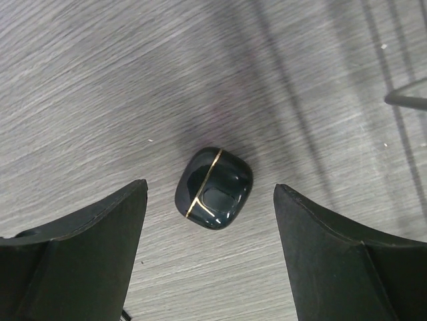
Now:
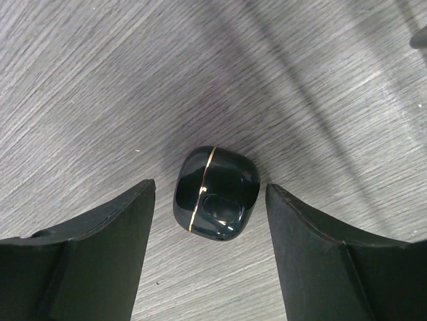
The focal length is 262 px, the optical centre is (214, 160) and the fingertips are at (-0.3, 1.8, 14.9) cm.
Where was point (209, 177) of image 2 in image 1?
[213, 174]
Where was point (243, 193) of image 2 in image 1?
[239, 191]
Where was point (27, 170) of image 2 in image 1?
[39, 140]
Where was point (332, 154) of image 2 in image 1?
[314, 171]
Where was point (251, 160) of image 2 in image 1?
[249, 165]
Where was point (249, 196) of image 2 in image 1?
[243, 195]
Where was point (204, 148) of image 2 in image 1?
[211, 149]
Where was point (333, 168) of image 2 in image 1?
[312, 183]
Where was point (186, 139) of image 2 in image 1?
[196, 138]
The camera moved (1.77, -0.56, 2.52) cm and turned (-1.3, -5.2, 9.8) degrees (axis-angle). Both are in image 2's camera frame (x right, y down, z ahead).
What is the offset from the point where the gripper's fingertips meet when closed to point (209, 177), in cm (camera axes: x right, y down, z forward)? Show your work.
Match in image 1: (213, 174)
Lens distortion: small
Corrected for the turn = (213, 174) rotated by (1.3, 5.2, -9.8) degrees = (239, 166)
Shift in x = 239 − 209 = 30 px
Pixels from centre = 239 − 214 = 25 px
Depth = (focal length × move right − pixels from centre × move ahead) / shift = (262 × 1.77 − 25 × 2.52) / 30 = (463.74 − 63) / 30 = 400.74 / 30 = 13.4 cm
Right of the camera = (x − centre x) × depth / focal length = (209 − 214) × 13.4 / 262 = -0.3 cm
Down from the camera = (y − centre y) × depth / focal length = (177 − 160) × 13.4 / 262 = 0.9 cm
Offset = (right, down, depth) − fingertips = (-0.3, 0.9, 13.4) − (-0.3, 1.8, 14.9) = (0.0, -0.9, -1.5) cm
Between the fingers? maybe
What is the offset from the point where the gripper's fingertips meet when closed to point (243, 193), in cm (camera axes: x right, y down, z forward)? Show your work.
Match in image 1: (239, 191)
Lens distortion: small
Corrected for the turn = (239, 191) rotated by (1.3, 5.2, -9.8) degrees = (268, 179)
Shift in x = 268 − 243 = 25 px
Pixels from centre = 268 − 214 = 54 px
Depth = (focal length × move right − pixels from centre × move ahead) / shift = (262 × 1.77 − 54 × 2.52) / 25 = (463.74 − 136.08) / 25 = 327.66 / 25 = 13.1 cm
Right of the camera = (x − centre x) × depth / focal length = (243 − 214) × 13.1 / 262 = 1.4 cm
Down from the camera = (y − centre y) × depth / focal length = (193 − 160) × 13.1 / 262 = 1.7 cm
Offset = (right, down, depth) − fingertips = (1.4, 1.7, 13.1) − (-0.3, 1.8, 14.9) = (1.7, -0.1, -1.8) cm
Between the fingers? maybe
